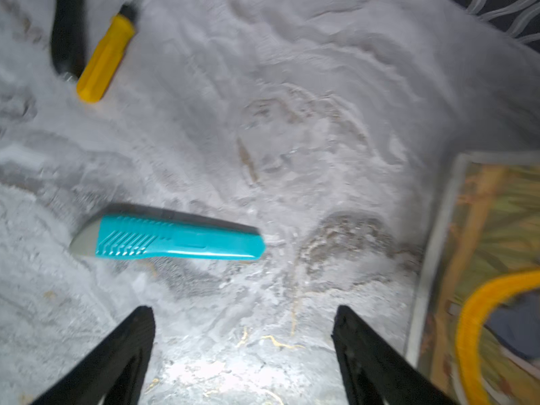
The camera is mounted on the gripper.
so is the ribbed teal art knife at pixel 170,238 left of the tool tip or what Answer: yes
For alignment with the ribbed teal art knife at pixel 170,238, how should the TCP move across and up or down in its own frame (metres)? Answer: Shift 0.062 metres to the left and 0.028 metres down.
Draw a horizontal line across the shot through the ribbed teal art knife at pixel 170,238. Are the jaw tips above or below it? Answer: The jaw tips appear below the ribbed teal art knife at pixel 170,238 in the shot.
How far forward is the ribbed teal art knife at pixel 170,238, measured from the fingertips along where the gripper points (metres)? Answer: 0.091 metres more.
